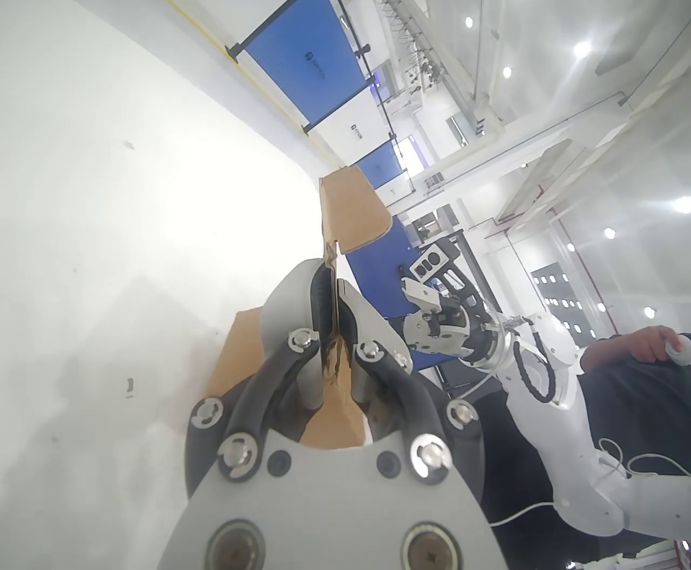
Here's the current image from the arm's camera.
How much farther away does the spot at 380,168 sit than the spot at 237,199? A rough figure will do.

About 456cm

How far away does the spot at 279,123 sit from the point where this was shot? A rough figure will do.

About 290cm

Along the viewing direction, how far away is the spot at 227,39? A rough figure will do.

About 240cm

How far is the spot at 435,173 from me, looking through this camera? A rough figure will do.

About 553cm

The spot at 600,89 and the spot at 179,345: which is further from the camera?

The spot at 600,89

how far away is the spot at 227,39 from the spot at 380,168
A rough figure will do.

About 317cm

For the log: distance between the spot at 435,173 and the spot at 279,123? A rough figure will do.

About 389cm

